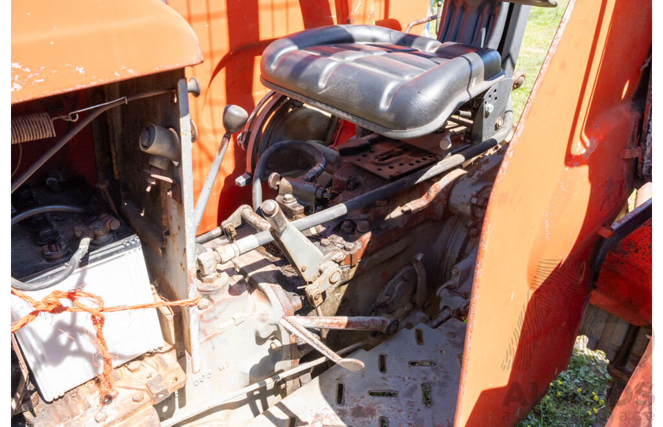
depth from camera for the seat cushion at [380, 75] Somewhere near 58.7 in.
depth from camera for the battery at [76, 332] Somewhere near 48.4 in.
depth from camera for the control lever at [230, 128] Somewhere near 53.5 in.
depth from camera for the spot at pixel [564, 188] Somewhere near 51.4 in.
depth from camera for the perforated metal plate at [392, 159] Somewhere near 70.0 in.
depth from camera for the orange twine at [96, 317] Somewhere near 45.9 in.
